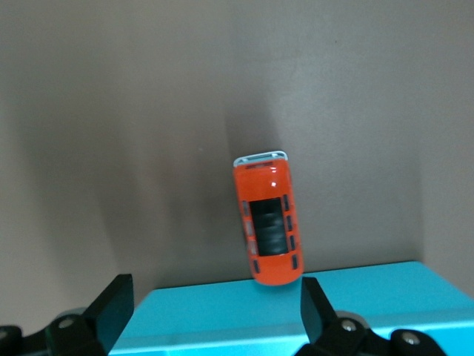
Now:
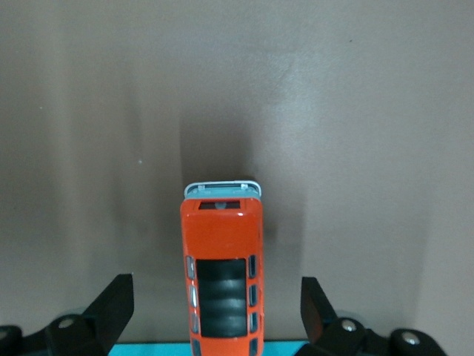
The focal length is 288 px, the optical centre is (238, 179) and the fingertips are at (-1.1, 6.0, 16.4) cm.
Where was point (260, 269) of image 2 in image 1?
[292, 206]
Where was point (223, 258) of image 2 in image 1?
[265, 198]
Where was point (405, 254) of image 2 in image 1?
[405, 192]
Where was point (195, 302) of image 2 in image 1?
[252, 232]
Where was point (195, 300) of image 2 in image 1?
[252, 230]
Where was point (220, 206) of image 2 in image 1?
[259, 166]
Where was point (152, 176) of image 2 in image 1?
[209, 158]
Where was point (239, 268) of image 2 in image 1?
[277, 204]
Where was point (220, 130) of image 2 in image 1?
[252, 119]
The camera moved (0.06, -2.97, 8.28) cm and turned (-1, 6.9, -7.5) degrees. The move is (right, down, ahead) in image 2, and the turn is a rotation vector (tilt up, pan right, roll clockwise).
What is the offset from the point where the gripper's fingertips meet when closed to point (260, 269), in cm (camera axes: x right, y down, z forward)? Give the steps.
Match in image 1: (292, 206)
Lens distortion: small
With the camera's turn undone = (292, 206) rotated by (1, -6.9, 7.5) degrees = (253, 205)
Shift in y = 205 - 269 = -64 px
Pixels from centre = 205 - 179 = 26 px
Depth = (focal length * move down - pixels from centre * move ahead) / shift = (288 * (-2.97) - 26 * 8.28) / (-64) = (-855.36 - 215.28) / (-64) = -1070.64 / (-64) = 16.7 cm
Right of the camera = (x - centre x) * depth / focal length = (260 - 238) * 16.7 / 288 = 1.3 cm
Down from the camera = (y - centre y) * depth / focal length = (269 - 179) * 16.7 / 288 = 5.2 cm
From the fingertips = (right, down, depth) - fingertips = (1.3, 5.2, 16.7) - (-1.1, 6.0, 16.4) = (2.4, -0.8, 0.3) cm
Would the fingertips close on that exact spot? maybe
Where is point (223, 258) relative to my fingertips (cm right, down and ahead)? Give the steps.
Match in image 1: (265, 198)
Lens distortion: small
With the camera's turn undone = (265, 198) rotated by (1, -6.9, 7.5) degrees = (228, 194)
Shift in y = 194 - 258 = -64 px
Pixels from centre = 194 - 179 = 15 px
Depth = (focal length * move down - pixels from centre * move ahead) / shift = (288 * (-2.97) - 15 * 8.28) / (-64) = (-855.36 - 124.2) / (-64) = -979.56 / (-64) = 15.3 cm
Right of the camera = (x - centre x) * depth / focal length = (223 - 238) * 15.3 / 288 = -0.8 cm
Down from the camera = (y - centre y) * depth / focal length = (258 - 179) * 15.3 / 288 = 4.2 cm
From the fingertips = (right, down, depth) - fingertips = (-0.8, 4.2, 15.3) - (-1.1, 6.0, 16.4) = (0.3, -1.8, -1.1) cm
Would the fingertips close on that exact spot? no
